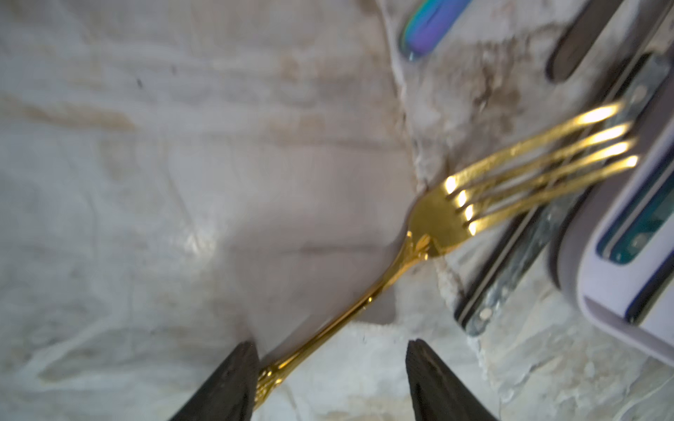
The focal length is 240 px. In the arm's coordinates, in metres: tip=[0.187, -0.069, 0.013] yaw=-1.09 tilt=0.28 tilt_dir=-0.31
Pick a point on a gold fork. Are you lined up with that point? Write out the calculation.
Gold fork: pixel (457, 209)
Where the gripper would land: (330, 342)
Gap right in the image ≈ 0.049 m
Gap up in the image ≈ 0.052 m
Image right, in the arm's axes = (cos(yaw), sin(yaw)) = (cos(-1.09), sin(-1.09)) = (0.462, -0.887)
Image up, in the arm's axes = (-sin(yaw), cos(yaw)) = (0.887, 0.462)
Move = gap right × image right + gap up × image up = 0.049 × (0.462, -0.887) + 0.052 × (0.887, 0.462) = (0.069, -0.019) m
Goal = tip + move = (0.187, -0.069) + (0.069, -0.019) = (0.256, -0.088) m
Length of the move = √(0.069² + (-0.019)²) = 0.072 m
Lined up (within 0.02 m)? 0.072 ≥ 0.02, so no
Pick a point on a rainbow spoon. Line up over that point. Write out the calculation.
Rainbow spoon: pixel (436, 15)
Where the gripper would land: (330, 342)
Gap right in the image ≈ 0.035 m
Gap up in the image ≈ 0.112 m
Image right, in the arm's axes = (cos(yaw), sin(yaw)) = (cos(-1.09), sin(-1.09)) = (0.462, -0.887)
Image up, in the arm's axes = (-sin(yaw), cos(yaw)) = (0.887, 0.462)
Move = gap right × image right + gap up × image up = 0.035 × (0.462, -0.887) + 0.112 × (0.887, 0.462) = (0.116, 0.021) m
Goal = tip + move = (0.187, -0.069) + (0.116, 0.021) = (0.303, -0.048) m
Length of the move = √(0.116² + 0.021²) = 0.118 m
Lined up already (within 0.02 m)? 0.118 ≥ 0.02, so no
